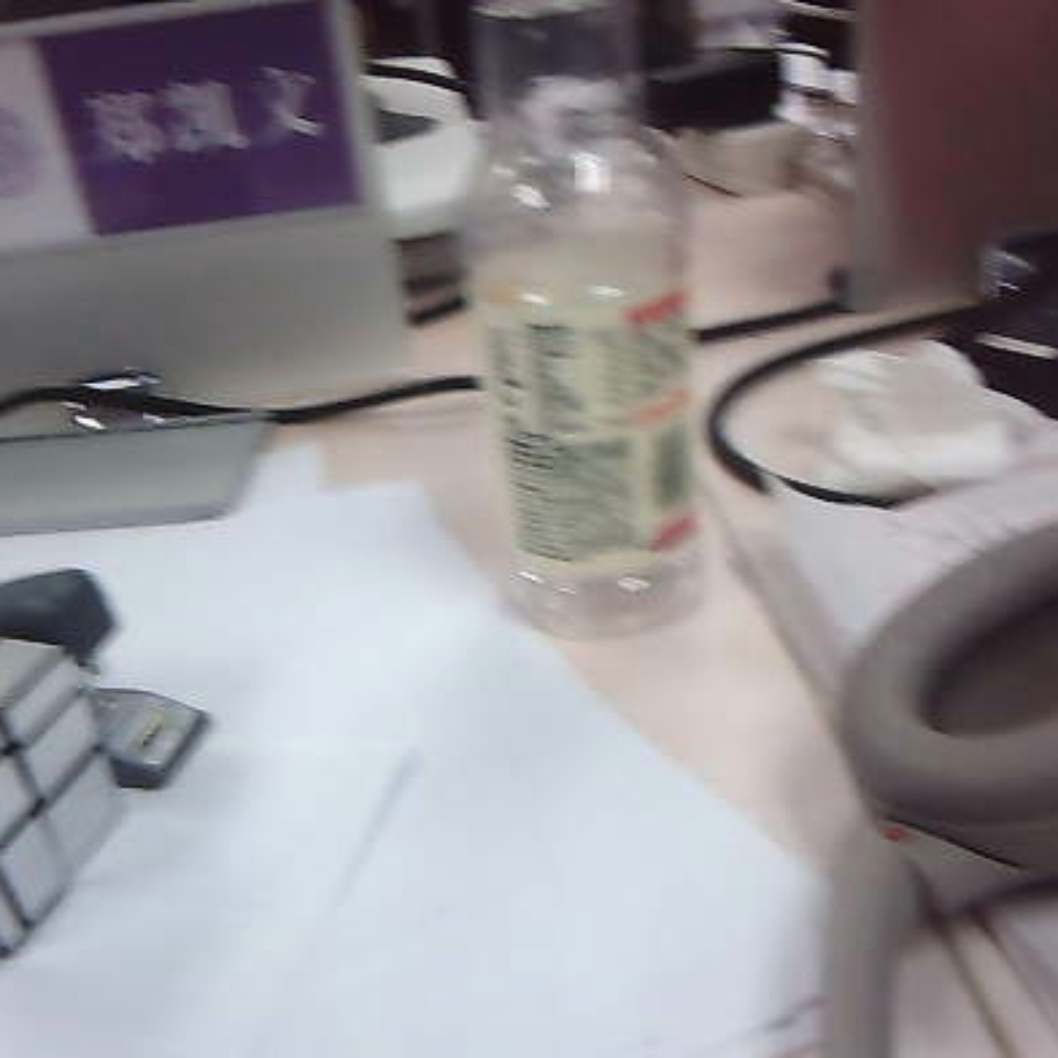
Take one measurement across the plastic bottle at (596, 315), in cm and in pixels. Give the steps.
Physical span ≈ 6.0 cm
Edge pixels: (474, 318), (687, 313)
Span in the image = √((687 - 474)² + (318 - 313)²) = 213 px
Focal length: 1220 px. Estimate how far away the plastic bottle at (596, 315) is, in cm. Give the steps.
Distance = focal length · physical span / span in the image = 1220 · 6.0 / 213 = 34.4 cm
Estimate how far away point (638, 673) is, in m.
0.370
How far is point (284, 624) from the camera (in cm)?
42.0
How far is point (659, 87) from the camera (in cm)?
77.0
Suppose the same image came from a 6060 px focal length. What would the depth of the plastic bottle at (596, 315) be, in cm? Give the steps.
Distance = focal length · physical span / span in the image = 6060 · 6.0 / 213 = 170.7 cm
